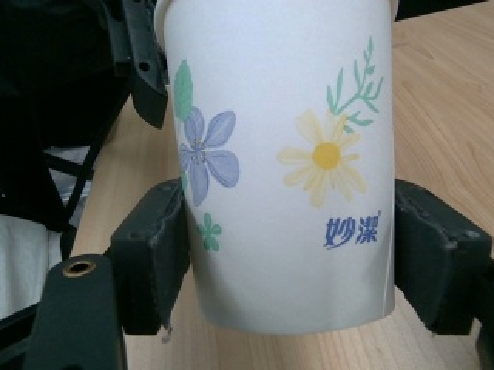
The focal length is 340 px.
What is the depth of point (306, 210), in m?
0.069
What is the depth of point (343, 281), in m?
0.072
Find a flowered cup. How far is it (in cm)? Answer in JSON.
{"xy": [278, 63], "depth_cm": 6.5}
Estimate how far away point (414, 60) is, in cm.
40.5
